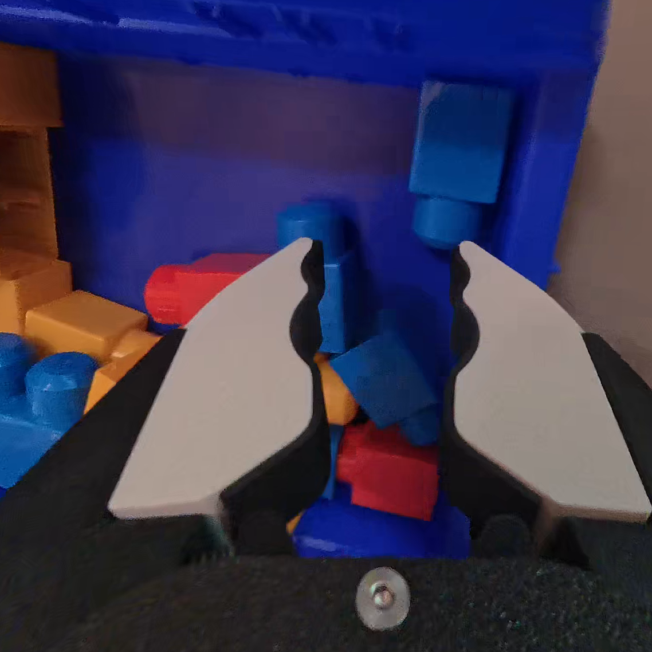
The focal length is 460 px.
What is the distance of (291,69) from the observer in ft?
0.572

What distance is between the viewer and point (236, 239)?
0.722ft

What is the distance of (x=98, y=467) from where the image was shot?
7.4 centimetres

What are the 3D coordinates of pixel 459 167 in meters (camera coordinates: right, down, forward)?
(0.047, -0.056, 0.149)

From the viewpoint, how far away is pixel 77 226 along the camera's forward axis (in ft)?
0.791

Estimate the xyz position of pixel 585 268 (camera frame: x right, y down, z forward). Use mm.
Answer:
(111, -25, 180)

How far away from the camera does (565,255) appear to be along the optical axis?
18.1 centimetres

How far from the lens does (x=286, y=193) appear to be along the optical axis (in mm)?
203

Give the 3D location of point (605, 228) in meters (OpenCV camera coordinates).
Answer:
(0.115, -0.041, 0.172)

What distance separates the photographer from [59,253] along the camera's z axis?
0.251 metres

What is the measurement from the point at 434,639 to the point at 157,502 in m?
0.039

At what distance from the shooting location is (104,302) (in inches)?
9.83

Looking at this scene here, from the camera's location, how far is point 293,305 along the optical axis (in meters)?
0.101
